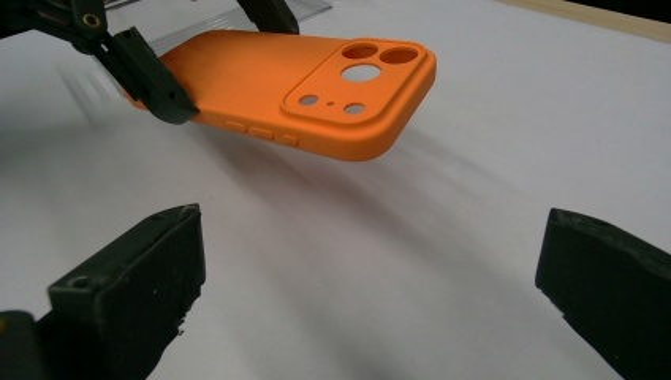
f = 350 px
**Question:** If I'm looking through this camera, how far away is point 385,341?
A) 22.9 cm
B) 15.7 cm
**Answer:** B

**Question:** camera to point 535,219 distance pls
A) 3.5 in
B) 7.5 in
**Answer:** B

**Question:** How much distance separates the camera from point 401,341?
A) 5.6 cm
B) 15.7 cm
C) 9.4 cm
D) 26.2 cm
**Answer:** B

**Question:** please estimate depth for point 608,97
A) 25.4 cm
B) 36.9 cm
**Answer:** A

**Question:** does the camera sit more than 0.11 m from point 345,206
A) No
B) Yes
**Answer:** B

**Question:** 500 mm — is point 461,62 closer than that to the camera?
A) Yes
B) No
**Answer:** A

